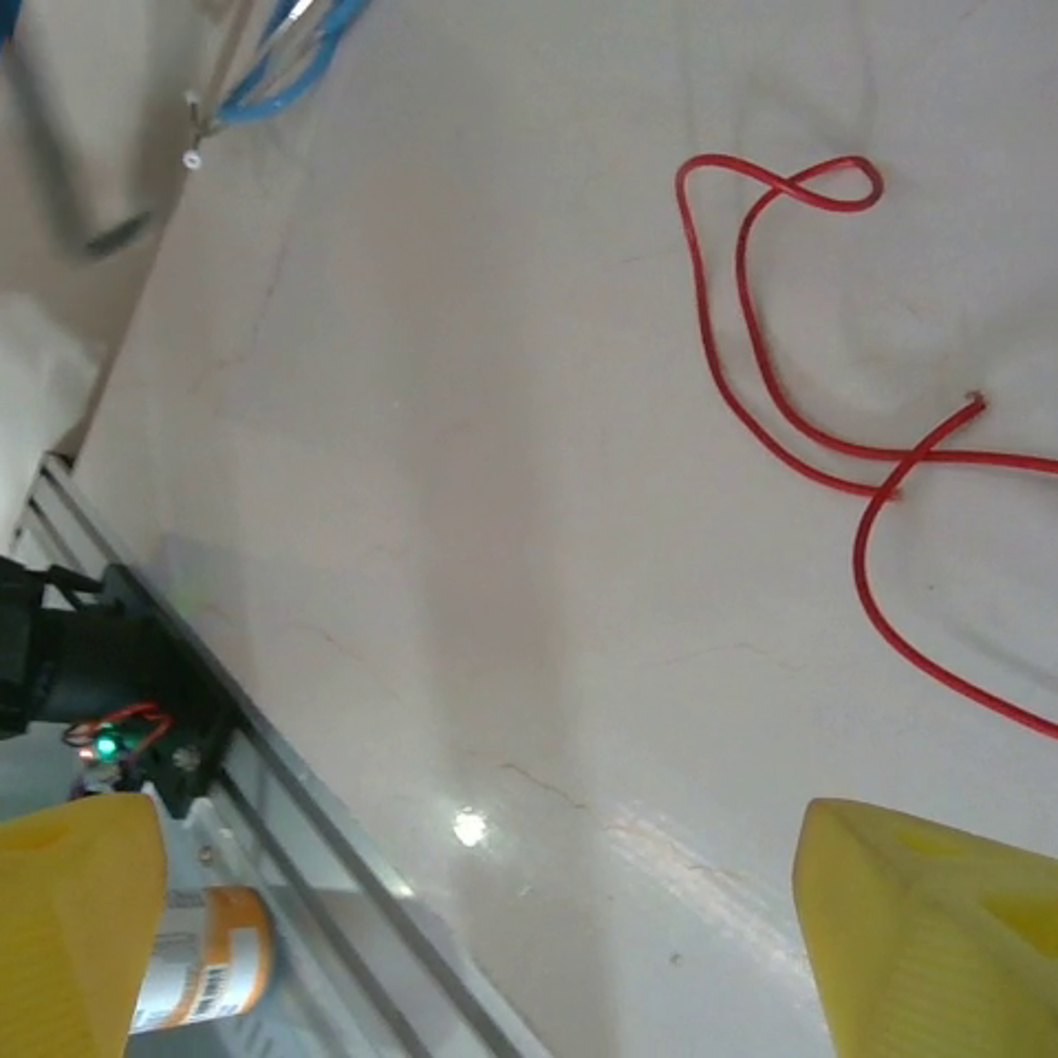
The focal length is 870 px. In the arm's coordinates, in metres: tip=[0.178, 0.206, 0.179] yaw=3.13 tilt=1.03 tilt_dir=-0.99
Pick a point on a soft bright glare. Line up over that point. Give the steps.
Soft bright glare: at (468, 827)
Where the gripper would land: (947, 832)
Error right in the image ≈ -0.162 m
Error up in the image ≈ 0.000 m
Image right, in the arm's axes = (cos(yaw), sin(yaw)) = (cos(3.13), sin(3.13)) = (-1.000, 0.012)
Image up, in the arm's axes = (-sin(yaw), cos(yaw)) = (-0.012, -1.000)
Move = error right × image right + error up × image up = -0.162 × (-1.000, 0.012) + 0.000 × (-0.012, -1.000) = (0.162, -0.002) m
New position = tip + move = (0.178, 0.206) + (0.162, -0.002) = (0.340, 0.204) m
Distance to move = √(0.162² + (-0.002)²) = 0.162 m
Already lined up (within 0.02 m)? 0.162 ≥ 0.02, so no
